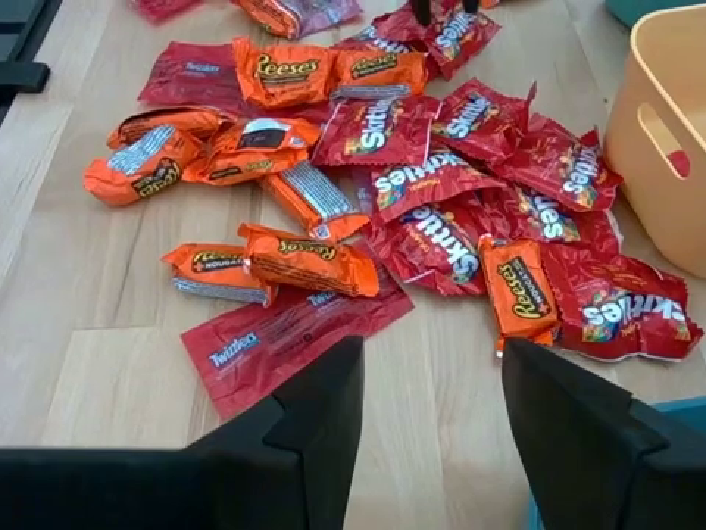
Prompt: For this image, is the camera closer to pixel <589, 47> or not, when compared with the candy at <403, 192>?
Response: Nope

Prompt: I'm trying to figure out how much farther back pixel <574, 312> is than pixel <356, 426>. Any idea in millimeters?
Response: 137

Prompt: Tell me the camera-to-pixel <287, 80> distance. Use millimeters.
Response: 328

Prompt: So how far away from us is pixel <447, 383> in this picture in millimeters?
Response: 235

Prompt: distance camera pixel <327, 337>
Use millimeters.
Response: 247

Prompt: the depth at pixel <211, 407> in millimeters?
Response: 236

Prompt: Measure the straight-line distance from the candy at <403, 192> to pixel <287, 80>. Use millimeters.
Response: 127

